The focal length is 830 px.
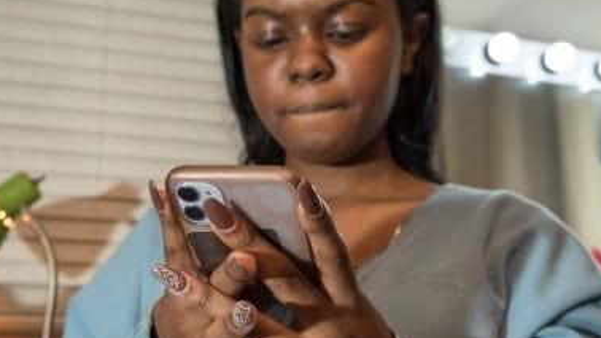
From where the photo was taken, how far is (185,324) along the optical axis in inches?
17.8

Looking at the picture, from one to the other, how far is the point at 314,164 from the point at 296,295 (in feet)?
0.94

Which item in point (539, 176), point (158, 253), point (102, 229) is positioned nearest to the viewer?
point (158, 253)

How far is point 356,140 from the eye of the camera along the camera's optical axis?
2.18ft

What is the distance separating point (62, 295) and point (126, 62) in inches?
16.3

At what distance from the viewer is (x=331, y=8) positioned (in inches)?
24.8

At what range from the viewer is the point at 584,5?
72.7 inches

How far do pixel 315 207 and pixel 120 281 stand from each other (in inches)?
11.7

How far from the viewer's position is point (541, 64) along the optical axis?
1.74 m

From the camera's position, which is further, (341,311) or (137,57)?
(137,57)

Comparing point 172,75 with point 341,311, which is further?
point 172,75

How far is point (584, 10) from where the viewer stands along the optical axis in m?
1.84

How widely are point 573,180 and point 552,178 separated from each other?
6 cm

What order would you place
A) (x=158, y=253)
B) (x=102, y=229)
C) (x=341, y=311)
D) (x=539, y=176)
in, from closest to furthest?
(x=341, y=311) → (x=158, y=253) → (x=102, y=229) → (x=539, y=176)

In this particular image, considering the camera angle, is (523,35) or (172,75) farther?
(523,35)

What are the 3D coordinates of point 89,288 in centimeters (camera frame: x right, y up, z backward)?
(-17, -10, -68)

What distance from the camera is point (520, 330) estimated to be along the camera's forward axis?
61cm

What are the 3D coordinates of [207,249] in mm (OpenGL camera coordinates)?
(-50, -44, -451)

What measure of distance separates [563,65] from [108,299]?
1326 mm

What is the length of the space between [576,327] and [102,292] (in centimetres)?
36

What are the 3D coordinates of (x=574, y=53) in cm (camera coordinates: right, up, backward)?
(57, 24, -177)

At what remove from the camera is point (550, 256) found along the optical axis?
24.7 inches

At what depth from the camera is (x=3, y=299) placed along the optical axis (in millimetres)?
1327
